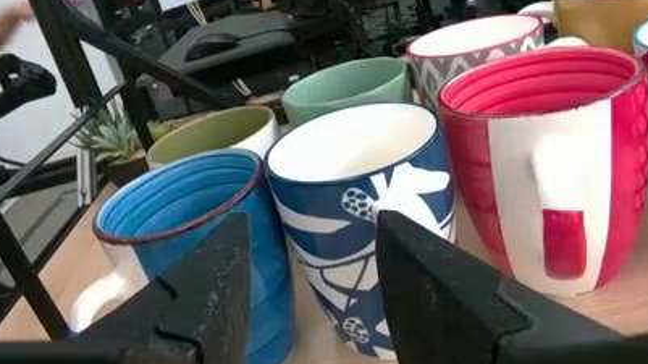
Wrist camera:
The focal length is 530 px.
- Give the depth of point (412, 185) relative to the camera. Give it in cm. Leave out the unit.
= 21.5
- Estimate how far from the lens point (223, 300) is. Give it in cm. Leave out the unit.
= 7.0
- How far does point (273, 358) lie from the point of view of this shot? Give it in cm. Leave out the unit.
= 26.9
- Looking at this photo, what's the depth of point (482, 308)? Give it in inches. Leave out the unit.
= 2.8
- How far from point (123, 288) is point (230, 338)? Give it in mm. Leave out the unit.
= 174
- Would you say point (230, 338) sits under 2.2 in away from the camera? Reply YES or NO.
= NO
